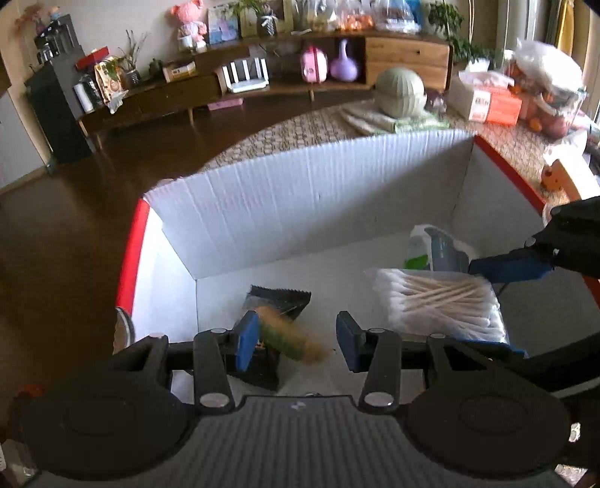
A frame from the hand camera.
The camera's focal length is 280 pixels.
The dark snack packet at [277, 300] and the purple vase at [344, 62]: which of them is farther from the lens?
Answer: It's the purple vase.
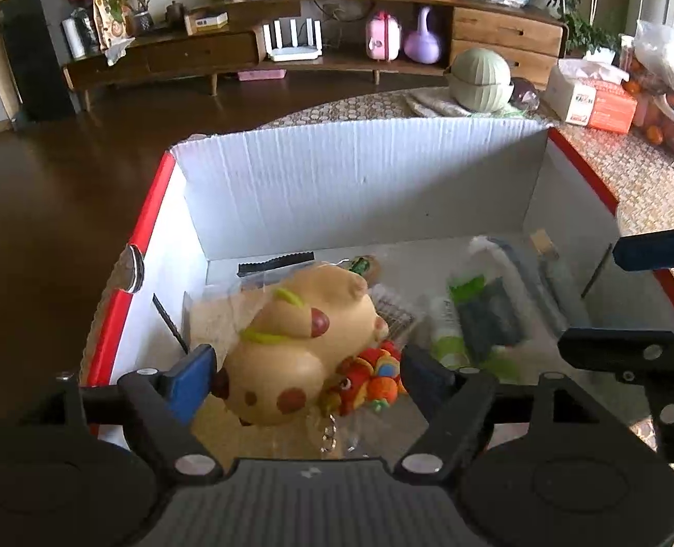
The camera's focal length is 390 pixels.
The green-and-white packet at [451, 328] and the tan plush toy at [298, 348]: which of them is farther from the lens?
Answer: It's the green-and-white packet.
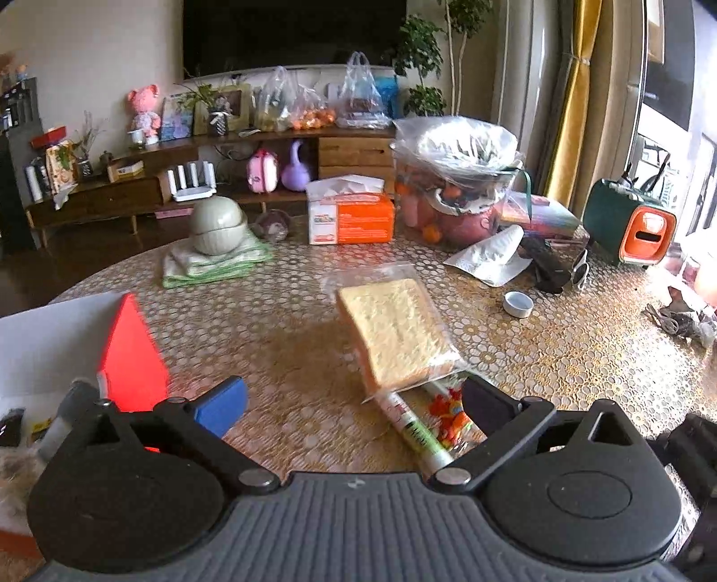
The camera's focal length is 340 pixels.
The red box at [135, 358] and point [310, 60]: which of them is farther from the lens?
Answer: It's point [310, 60].
